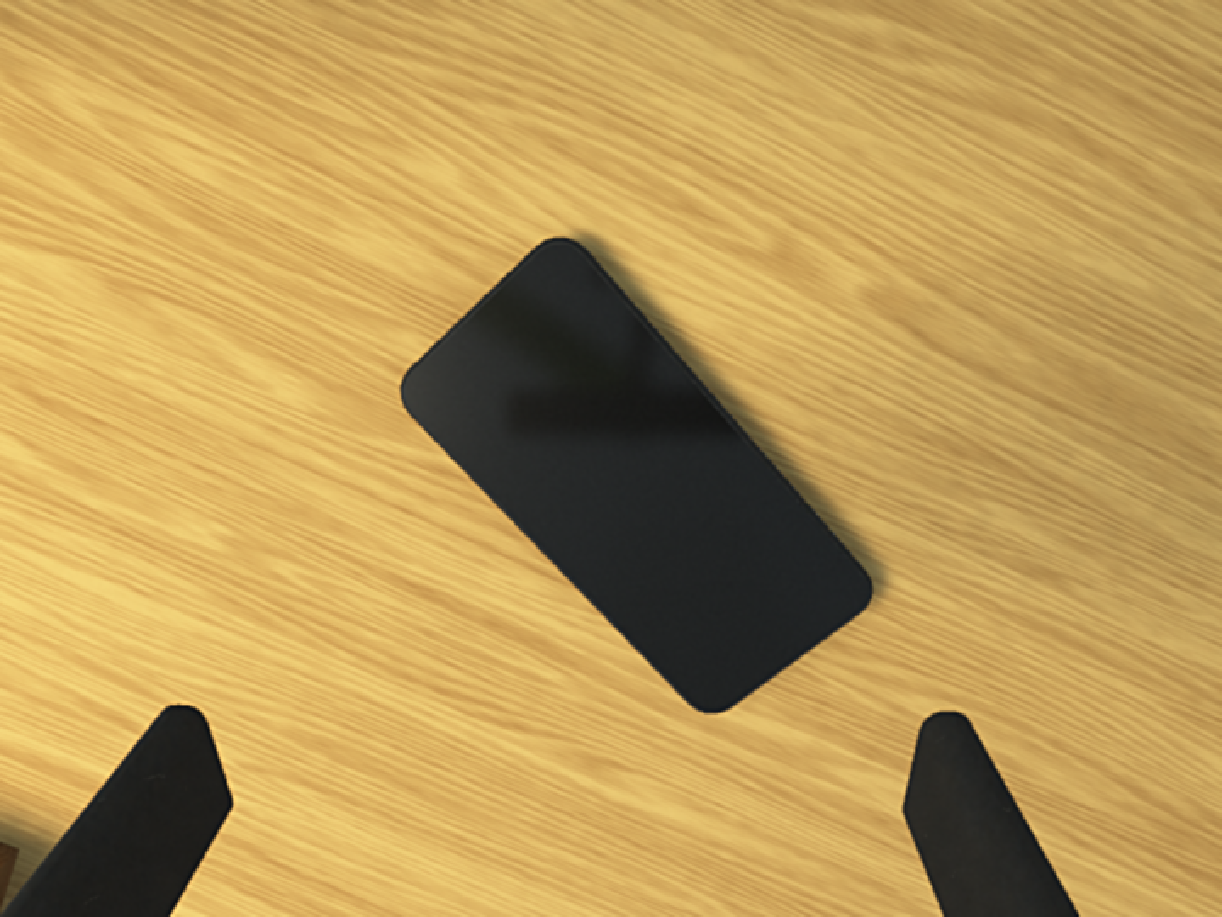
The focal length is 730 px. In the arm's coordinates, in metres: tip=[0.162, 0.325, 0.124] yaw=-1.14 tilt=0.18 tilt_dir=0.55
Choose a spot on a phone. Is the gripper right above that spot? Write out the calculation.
Phone: pixel (633, 479)
Going straight down, the gripper lands at: (607, 493)
Offset right in the image ≈ 0.009 m
Offset up in the image ≈ 0.005 m
Image right, in the arm's axes = (cos(yaw), sin(yaw)) = (cos(-1.14), sin(-1.14)) = (0.418, -0.909)
Image up, in the arm's axes = (-sin(yaw), cos(yaw)) = (0.909, 0.418)
Move = offset right × image right + offset up × image up = 0.009 × (0.418, -0.909) + 0.005 × (0.909, 0.418) = (0.008, -0.006) m
New position = tip + move = (0.162, 0.325) + (0.008, -0.006) = (0.170, 0.319) m
Distance to move = √(0.008² + (-0.006)²) = 0.010 m
Lined up (within 0.02 m)? 0.010 < 0.02, so yes
